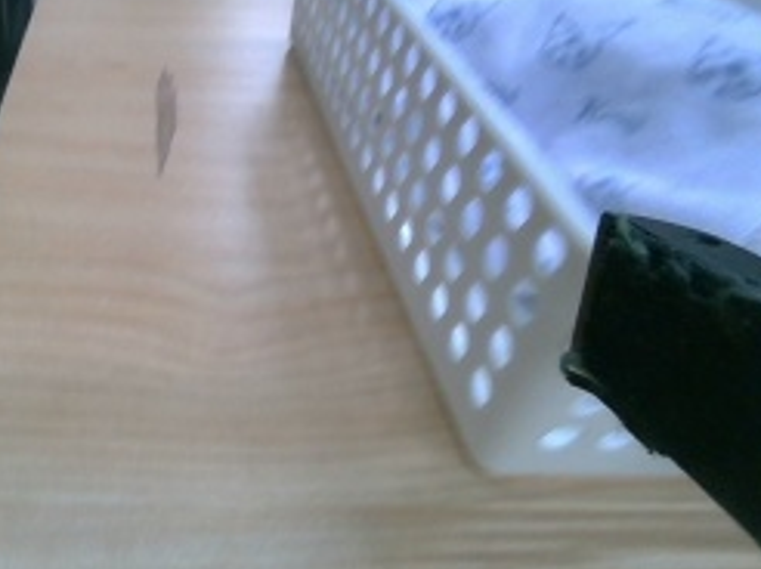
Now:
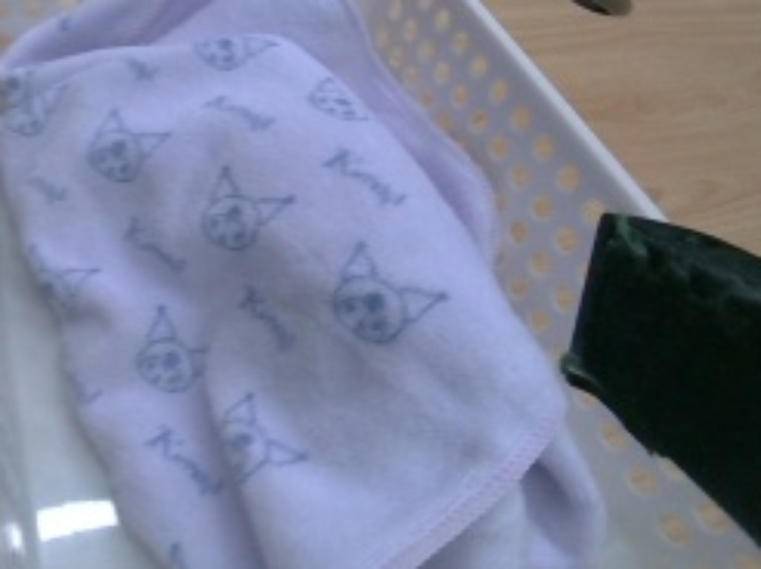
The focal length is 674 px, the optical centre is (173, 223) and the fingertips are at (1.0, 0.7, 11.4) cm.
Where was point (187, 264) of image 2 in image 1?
[521, 92]
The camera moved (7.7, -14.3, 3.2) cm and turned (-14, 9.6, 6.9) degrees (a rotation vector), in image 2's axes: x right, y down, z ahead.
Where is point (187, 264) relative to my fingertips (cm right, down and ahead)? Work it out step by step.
Same point in image 1: (521, 92)
Lens distortion: small
With the camera's turn undone = (521, 92) rotated by (14, -9.6, -6.9) degrees = (383, -111)
Disparity in y = -111 - 264 = -375 px
Pixels from centre = -111 - 223 = -334 px
Depth = (focal length * move down - pixels from centre * move ahead) / disparity = (674 * (-14.3) - (-334) * 3.2) / (-375) = (-9638.2 - (-1068.8)) / (-375) = -8569.4 / (-375) = 22.9 cm
Right of the camera = (x - centre x) * depth / focal length = (187 - 173) * 22.9 / 674 = 0.5 cm
Down from the camera = (y - centre y) * depth / focal length = (264 - 223) * 22.9 / 674 = 1.4 cm
From the fingertips = (right, down, depth) - fingertips = (0.5, 1.4, 22.9) - (1.0, 0.7, 11.4) = (-0.5, 0.7, 11.5) cm
Would closing now pinch that exact spot? no
